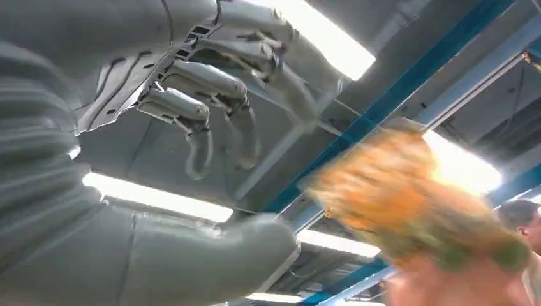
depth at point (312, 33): 5 feet.
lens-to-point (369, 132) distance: 8 feet.
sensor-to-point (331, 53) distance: 5 feet.
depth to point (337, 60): 5 feet.
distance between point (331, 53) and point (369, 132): 3 feet.
